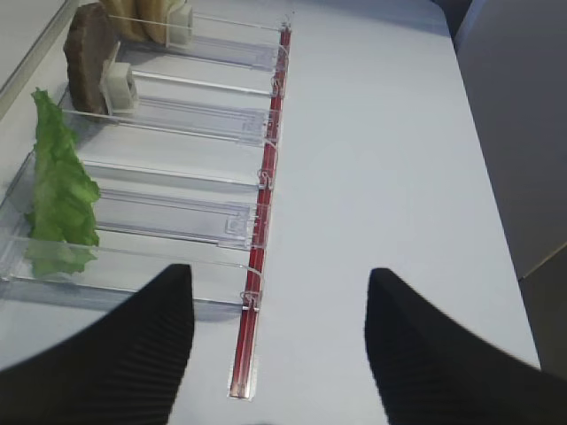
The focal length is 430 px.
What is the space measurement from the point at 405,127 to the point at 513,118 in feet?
0.722

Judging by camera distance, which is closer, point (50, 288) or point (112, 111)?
point (50, 288)

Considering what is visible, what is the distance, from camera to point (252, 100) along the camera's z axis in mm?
423

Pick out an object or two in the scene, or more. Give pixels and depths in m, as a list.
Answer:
- lettuce (58, 190): 0.254 m
- red strip (265, 203): 0.351 m

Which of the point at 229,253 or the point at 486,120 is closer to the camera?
the point at 229,253

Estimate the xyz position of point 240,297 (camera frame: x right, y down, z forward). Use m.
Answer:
(-0.032, 0.069, 0.300)

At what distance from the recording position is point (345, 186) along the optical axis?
0.372m

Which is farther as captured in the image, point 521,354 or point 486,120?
point 486,120

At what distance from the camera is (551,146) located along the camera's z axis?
555 mm

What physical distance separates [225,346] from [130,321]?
0.207m

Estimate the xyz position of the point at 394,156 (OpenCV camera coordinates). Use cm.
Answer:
(10.1, -4.0, 40.1)

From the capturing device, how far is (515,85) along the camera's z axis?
533 mm

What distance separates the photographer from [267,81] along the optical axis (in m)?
0.442

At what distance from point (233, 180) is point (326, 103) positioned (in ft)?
0.453

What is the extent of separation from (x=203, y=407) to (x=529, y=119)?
0.510m

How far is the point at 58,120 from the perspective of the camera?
0.246 metres

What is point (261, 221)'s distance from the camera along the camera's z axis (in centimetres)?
34.0

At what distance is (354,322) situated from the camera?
0.300 m
